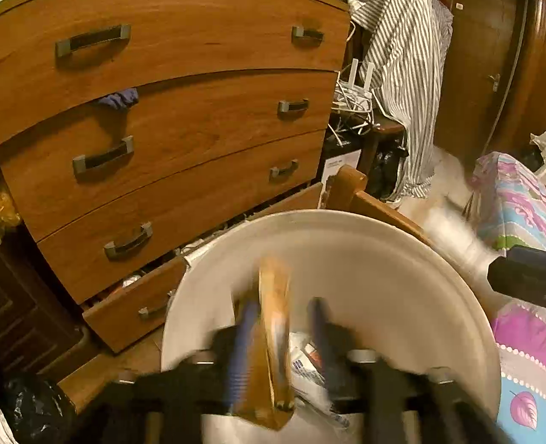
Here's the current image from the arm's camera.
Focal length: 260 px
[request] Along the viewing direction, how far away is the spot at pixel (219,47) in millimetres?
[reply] Approximately 361 mm.
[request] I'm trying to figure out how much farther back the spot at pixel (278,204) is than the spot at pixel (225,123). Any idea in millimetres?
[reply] 263 mm farther.
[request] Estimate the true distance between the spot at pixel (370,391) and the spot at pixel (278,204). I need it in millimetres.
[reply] Around 687 mm, point to point.
